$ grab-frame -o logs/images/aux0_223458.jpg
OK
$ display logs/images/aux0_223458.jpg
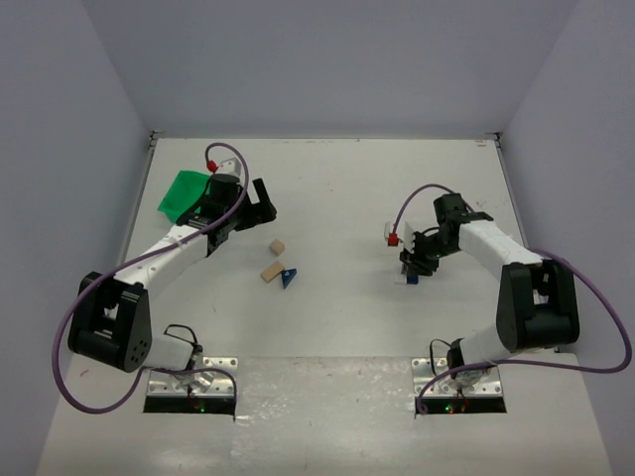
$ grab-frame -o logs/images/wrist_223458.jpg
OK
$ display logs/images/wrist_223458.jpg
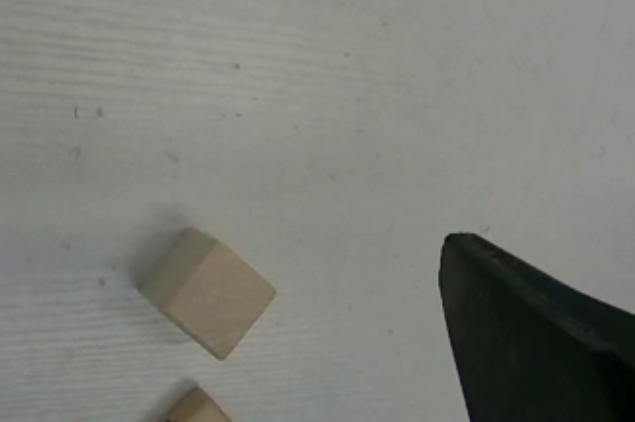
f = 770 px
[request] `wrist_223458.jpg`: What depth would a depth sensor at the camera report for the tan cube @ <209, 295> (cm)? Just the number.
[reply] 24.9
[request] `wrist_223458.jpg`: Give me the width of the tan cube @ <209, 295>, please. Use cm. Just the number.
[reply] 3.7
